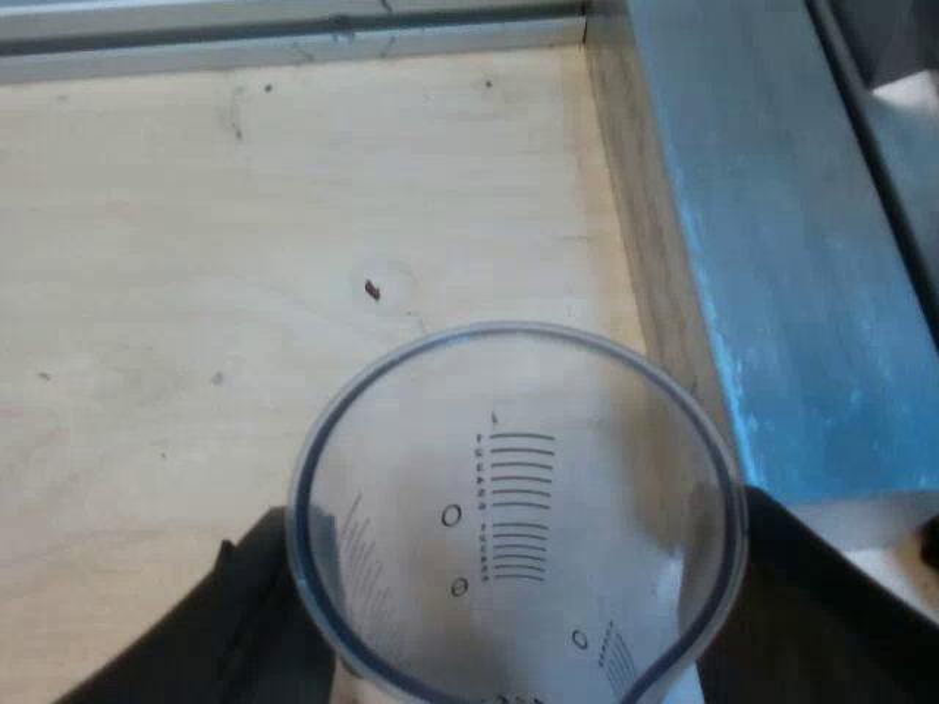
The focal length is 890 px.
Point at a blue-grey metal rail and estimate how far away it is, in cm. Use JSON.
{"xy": [763, 250], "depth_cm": 21.1}
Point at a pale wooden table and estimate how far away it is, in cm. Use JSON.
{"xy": [176, 220], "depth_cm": 27.3}
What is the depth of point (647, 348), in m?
0.255
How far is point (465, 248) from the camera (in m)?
0.271
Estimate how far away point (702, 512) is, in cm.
10.9
